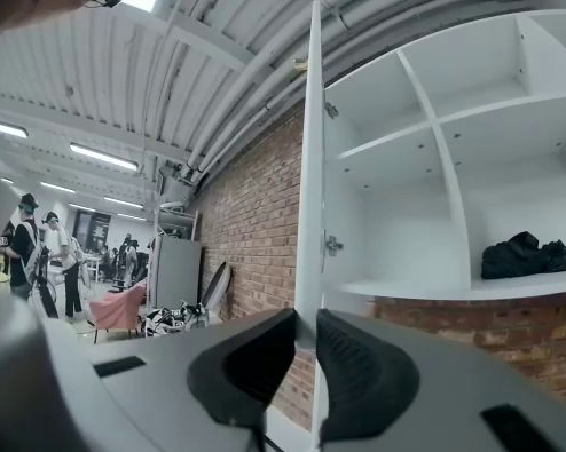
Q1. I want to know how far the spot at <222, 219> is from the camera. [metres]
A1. 1.88 m.

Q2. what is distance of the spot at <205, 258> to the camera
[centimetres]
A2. 215 cm.

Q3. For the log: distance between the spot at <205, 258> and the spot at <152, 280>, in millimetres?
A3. 706 mm.

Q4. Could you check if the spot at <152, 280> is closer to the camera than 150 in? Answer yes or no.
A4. Yes.

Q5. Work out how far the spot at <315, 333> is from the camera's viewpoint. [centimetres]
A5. 10 cm.

